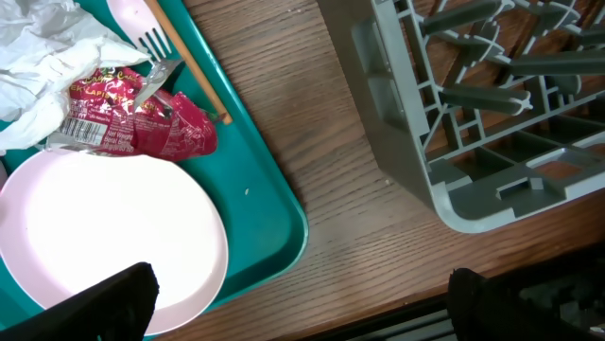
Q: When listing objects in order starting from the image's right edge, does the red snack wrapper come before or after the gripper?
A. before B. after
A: B
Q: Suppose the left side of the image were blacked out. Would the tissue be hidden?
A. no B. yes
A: B
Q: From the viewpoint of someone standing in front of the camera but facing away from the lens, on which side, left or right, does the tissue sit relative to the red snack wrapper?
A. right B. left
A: B
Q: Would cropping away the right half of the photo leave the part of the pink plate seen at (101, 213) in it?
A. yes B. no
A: A
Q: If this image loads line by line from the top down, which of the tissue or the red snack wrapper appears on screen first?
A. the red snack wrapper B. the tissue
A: B
